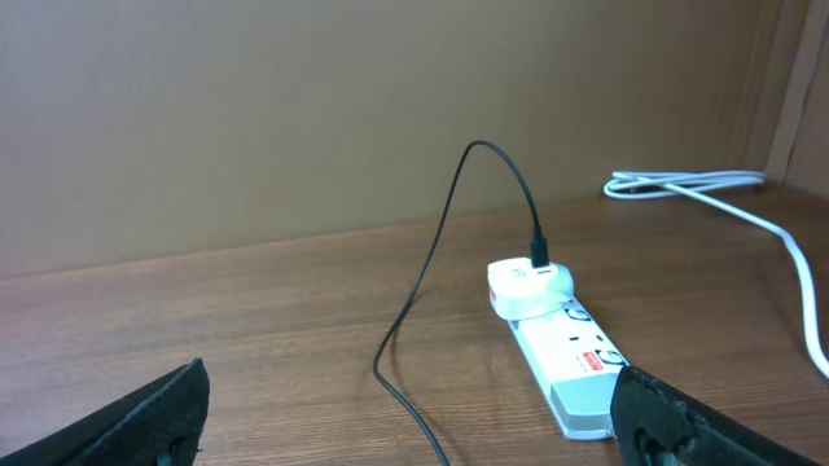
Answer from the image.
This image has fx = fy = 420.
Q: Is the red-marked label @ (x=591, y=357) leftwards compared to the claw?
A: No.
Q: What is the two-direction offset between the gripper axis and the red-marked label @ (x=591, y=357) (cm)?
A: 13.1 cm to the right; 14.0 cm down.
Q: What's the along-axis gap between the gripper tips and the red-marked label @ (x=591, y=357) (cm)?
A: About 17.0 cm.
